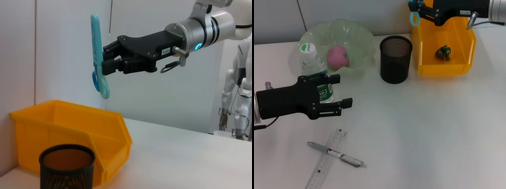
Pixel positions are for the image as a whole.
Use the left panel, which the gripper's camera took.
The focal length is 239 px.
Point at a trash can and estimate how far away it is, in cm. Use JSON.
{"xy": [102, 129], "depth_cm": 54.6}
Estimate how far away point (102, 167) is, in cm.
41.0
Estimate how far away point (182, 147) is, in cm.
67.7
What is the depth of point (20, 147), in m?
0.493
